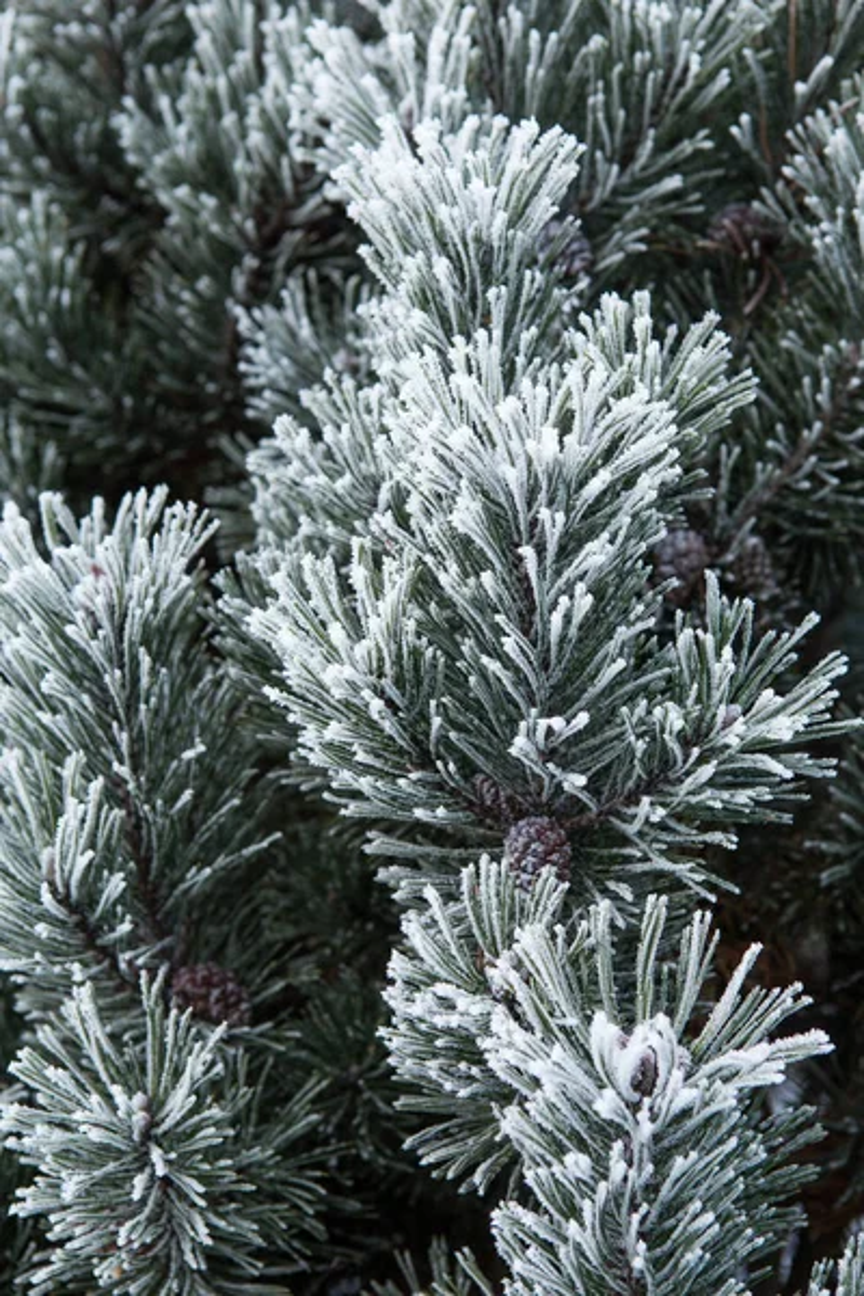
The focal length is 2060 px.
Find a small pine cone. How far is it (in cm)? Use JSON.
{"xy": [681, 562], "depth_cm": 82.3}
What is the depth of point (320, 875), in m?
0.90
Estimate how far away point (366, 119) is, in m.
0.83
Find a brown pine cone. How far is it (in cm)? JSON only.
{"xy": [210, 994], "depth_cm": 81.9}
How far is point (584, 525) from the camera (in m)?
0.70
